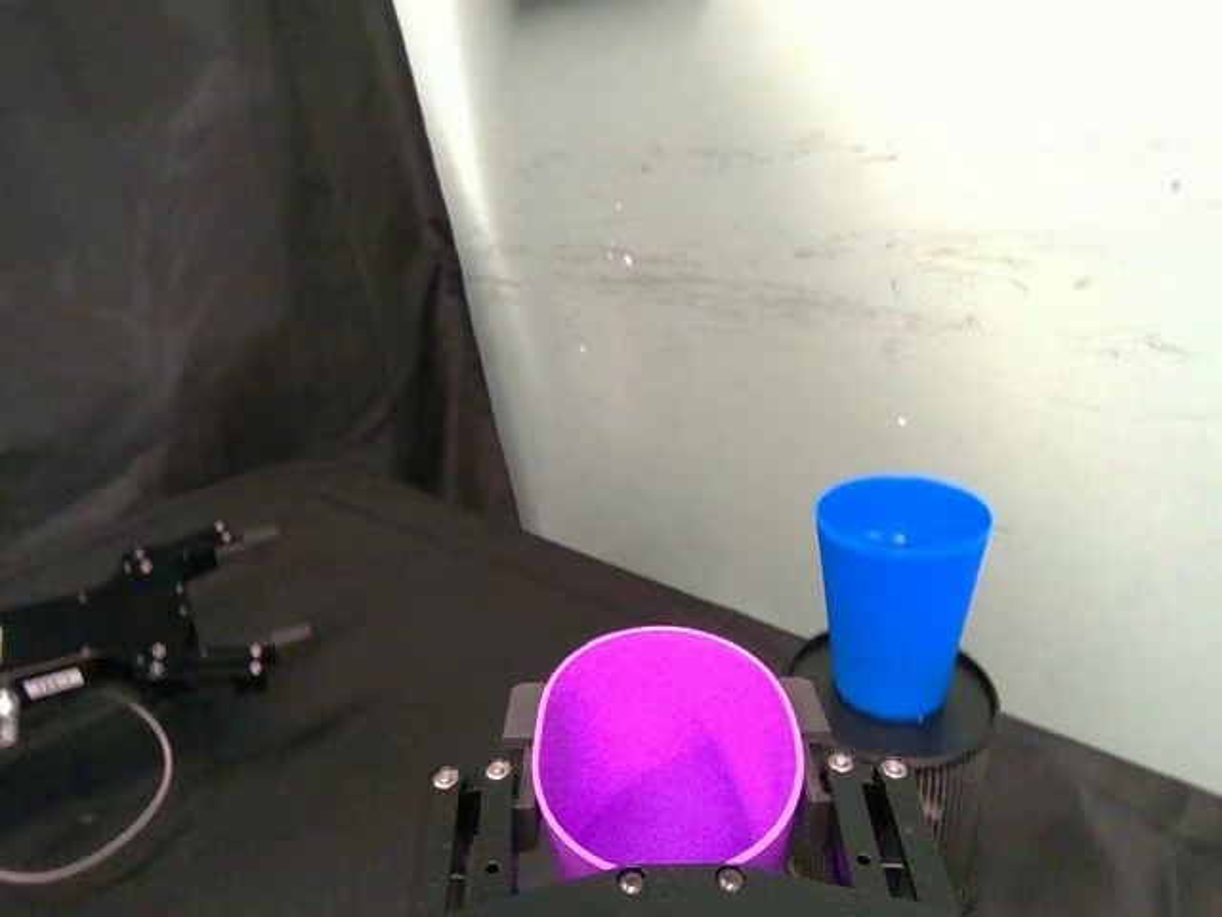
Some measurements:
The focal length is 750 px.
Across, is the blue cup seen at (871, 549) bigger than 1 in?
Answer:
Yes
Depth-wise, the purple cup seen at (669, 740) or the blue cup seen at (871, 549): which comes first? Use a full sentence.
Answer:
The nearer to the camera, of the purple cup seen at (669, 740) and the blue cup seen at (871, 549), is the purple cup.
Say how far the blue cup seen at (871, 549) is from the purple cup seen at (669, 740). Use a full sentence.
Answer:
A straight line from the blue cup seen at (871, 549) to the purple cup seen at (669, 740) would be 4.9 in long.
